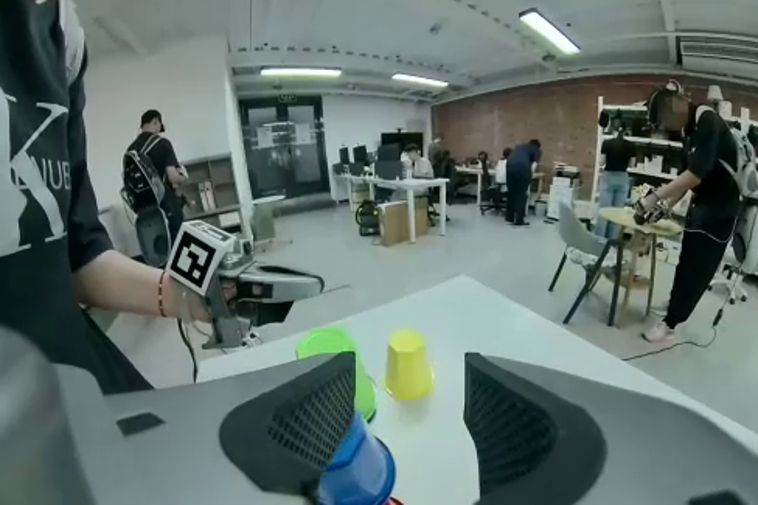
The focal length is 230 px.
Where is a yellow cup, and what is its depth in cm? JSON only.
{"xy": [409, 365], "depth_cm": 26.8}
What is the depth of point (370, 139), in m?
5.668
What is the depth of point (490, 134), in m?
4.841
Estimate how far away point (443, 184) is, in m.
2.877
